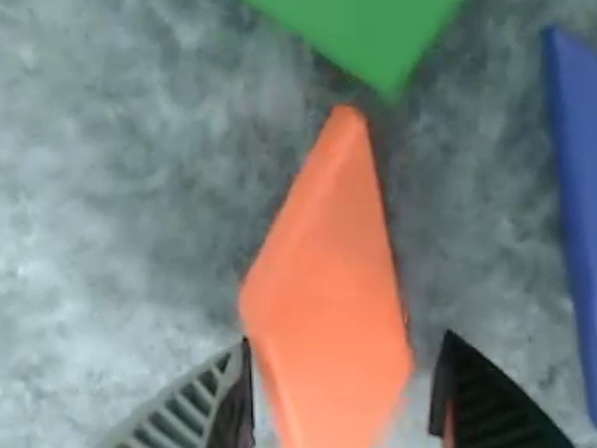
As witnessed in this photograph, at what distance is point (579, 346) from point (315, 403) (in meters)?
0.048

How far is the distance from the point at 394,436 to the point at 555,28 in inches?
3.05

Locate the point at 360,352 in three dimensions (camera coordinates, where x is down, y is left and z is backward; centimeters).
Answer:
(2.2, -1.1, -11.8)

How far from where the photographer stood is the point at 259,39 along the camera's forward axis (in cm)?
10.7

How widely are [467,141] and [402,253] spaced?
2.1 cm

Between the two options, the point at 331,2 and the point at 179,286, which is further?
the point at 179,286

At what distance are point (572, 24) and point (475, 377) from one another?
0.182 ft

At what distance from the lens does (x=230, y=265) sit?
120 mm

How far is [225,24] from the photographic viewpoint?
0.350ft

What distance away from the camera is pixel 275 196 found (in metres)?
0.116

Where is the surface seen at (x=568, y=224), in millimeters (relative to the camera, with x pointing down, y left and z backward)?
(0, -44, -113)

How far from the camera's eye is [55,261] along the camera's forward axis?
0.121 metres

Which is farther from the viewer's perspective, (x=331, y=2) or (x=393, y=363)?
(x=393, y=363)

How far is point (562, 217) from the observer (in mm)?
115

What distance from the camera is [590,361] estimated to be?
11.9 centimetres

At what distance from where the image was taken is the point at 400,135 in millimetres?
111

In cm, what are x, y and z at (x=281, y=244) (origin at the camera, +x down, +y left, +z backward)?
(0.3, 0.3, -11.0)

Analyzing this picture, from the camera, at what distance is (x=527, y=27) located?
0.345ft

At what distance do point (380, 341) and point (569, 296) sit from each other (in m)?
0.034

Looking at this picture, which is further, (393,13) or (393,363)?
(393,363)

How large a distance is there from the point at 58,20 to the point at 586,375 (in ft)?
0.345
